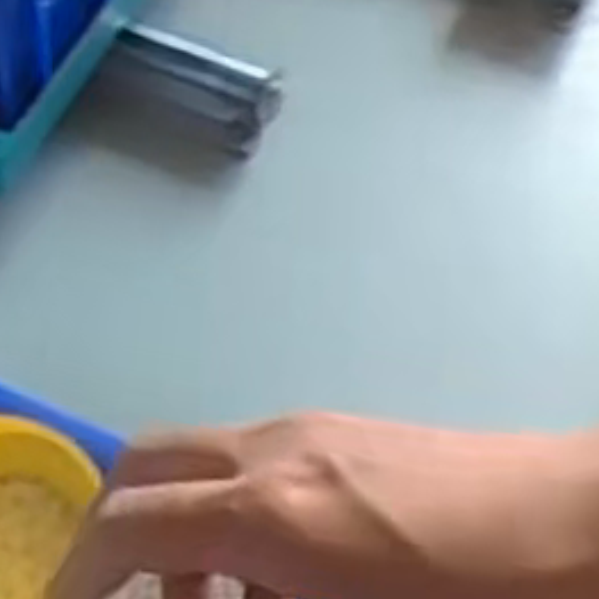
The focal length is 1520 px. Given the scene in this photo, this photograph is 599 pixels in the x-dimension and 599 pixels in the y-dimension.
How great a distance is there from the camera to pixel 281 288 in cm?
72.5

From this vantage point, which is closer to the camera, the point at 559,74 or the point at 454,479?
the point at 454,479

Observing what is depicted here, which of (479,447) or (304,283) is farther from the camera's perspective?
(304,283)

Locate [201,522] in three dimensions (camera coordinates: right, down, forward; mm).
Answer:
(-22, 51, 350)

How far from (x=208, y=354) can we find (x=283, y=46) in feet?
0.51

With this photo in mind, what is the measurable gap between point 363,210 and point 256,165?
56 mm

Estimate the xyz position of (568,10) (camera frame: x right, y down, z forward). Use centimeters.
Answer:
(13.8, -14.9, 78.0)

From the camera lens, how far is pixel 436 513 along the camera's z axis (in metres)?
0.33

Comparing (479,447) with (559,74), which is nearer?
(479,447)

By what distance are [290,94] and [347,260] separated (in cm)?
8.5

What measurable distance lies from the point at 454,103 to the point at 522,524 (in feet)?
1.45

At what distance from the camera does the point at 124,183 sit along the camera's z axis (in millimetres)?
711

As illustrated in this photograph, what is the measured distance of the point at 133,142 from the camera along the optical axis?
0.73 metres

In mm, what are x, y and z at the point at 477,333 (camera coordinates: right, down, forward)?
(84, 16, 731)

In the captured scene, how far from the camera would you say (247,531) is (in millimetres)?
344

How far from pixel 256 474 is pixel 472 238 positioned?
0.40 meters

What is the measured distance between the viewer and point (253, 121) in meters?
0.72

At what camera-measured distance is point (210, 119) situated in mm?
727

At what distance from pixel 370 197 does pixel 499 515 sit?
1.348 feet

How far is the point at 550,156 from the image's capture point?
2.436ft

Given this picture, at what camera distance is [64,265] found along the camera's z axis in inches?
27.66
